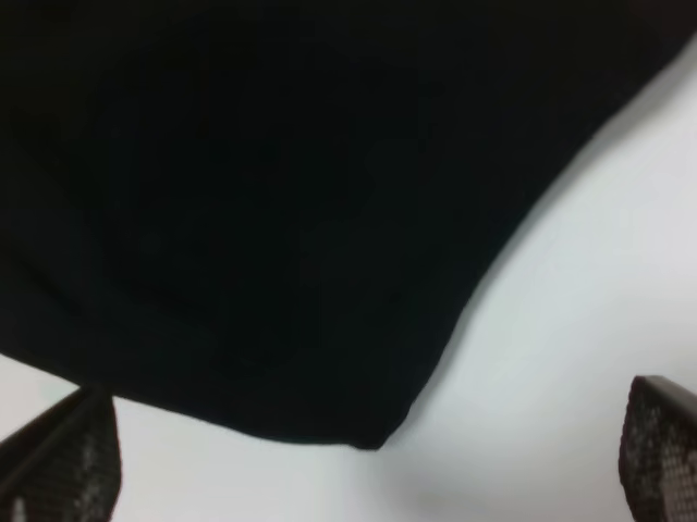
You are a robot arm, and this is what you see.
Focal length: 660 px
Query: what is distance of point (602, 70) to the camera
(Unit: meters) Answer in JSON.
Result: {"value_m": 0.221}
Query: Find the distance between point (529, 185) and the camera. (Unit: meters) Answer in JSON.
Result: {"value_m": 0.233}
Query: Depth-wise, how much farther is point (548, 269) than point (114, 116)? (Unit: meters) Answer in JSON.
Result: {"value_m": 0.036}
